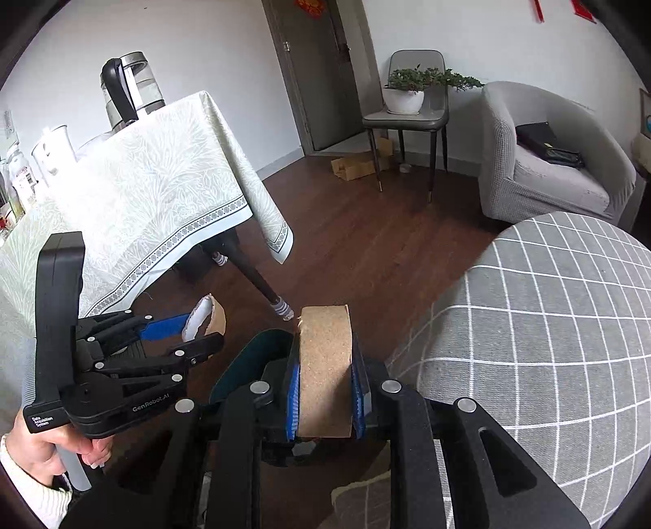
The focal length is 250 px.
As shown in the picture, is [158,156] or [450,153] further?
[450,153]

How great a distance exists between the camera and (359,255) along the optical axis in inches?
39.23

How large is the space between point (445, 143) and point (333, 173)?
81.2 cm

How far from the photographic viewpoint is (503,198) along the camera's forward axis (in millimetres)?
737

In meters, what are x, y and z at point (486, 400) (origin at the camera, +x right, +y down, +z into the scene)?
(0.090, 0.070, 0.104)

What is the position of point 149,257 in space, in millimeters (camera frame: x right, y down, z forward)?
(-328, -31, 384)

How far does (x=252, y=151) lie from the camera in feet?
5.749

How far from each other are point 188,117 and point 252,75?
169.0cm

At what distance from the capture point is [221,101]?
4.457 ft

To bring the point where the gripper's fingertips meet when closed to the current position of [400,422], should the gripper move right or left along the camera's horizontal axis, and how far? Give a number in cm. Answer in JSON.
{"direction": "right", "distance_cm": 2.1}

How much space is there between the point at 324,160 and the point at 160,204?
1.808 metres

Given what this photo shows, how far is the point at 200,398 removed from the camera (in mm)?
669

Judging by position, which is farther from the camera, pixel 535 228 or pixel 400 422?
pixel 535 228

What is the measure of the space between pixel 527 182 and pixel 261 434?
1014mm

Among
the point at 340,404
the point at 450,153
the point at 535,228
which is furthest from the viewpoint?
the point at 450,153

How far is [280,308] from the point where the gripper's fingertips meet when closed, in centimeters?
69.2

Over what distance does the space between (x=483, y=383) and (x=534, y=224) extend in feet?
0.625

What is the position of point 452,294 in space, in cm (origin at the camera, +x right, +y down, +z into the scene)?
(9.3, 1.5, 16.6)

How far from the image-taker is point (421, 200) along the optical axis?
1205mm

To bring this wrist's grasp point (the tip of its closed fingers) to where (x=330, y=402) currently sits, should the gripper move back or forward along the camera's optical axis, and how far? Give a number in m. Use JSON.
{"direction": "back", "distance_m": 0.041}

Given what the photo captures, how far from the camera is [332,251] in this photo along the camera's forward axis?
105.2cm

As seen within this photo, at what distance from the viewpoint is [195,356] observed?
6.35 inches

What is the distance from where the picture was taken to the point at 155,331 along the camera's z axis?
0.178m

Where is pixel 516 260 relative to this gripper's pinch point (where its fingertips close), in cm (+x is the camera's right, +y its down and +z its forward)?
(16.2, -4.8, 3.7)

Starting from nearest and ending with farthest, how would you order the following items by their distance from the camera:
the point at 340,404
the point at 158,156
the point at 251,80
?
the point at 340,404, the point at 158,156, the point at 251,80

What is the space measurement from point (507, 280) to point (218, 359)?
84.7cm

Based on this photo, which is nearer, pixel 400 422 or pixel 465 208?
pixel 400 422
